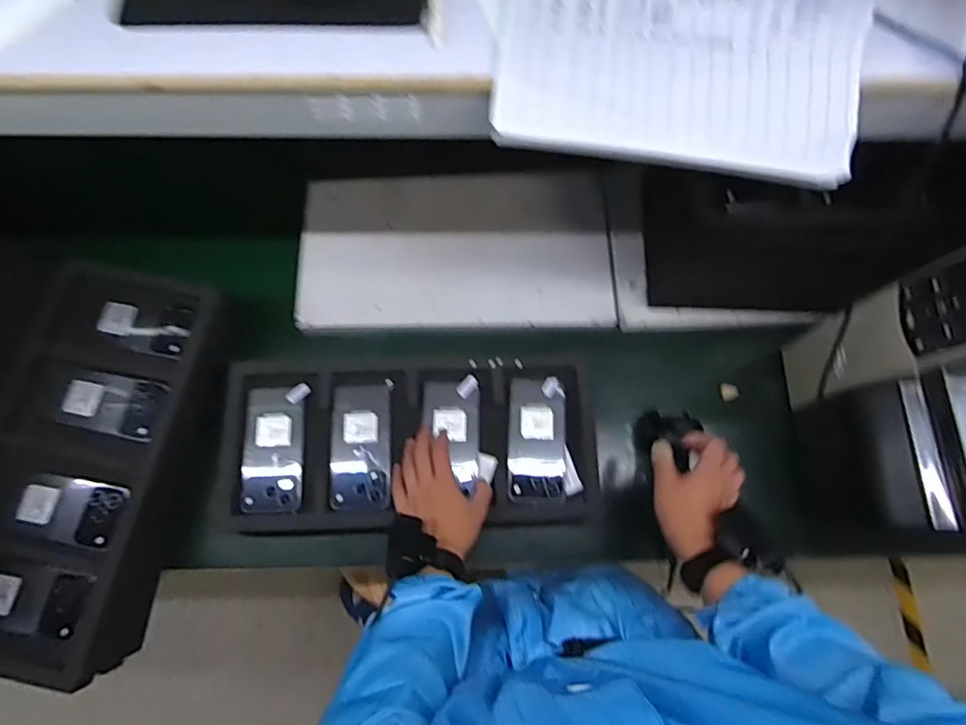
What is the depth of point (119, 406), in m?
0.623
